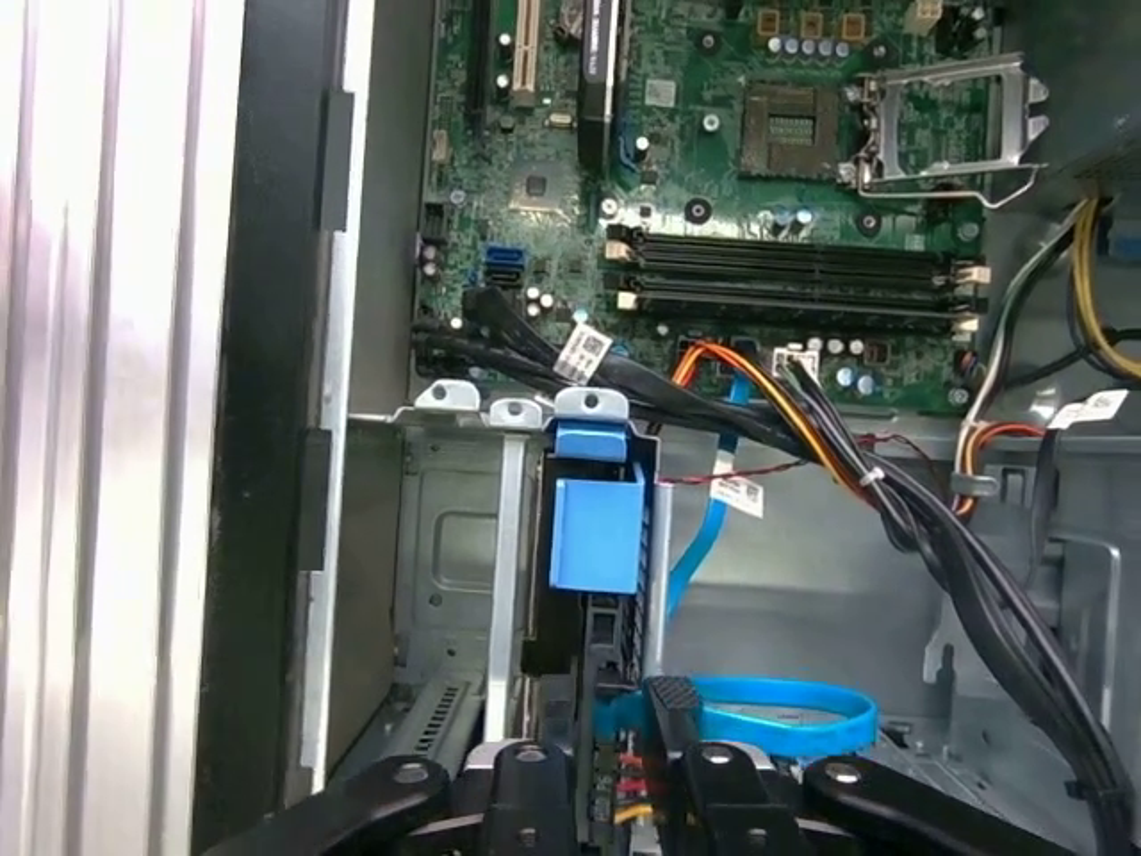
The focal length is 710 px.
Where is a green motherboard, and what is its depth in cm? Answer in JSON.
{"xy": [508, 186], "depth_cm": 30.8}
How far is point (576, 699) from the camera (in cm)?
17.0
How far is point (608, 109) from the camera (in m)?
0.24
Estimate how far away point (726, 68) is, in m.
0.31
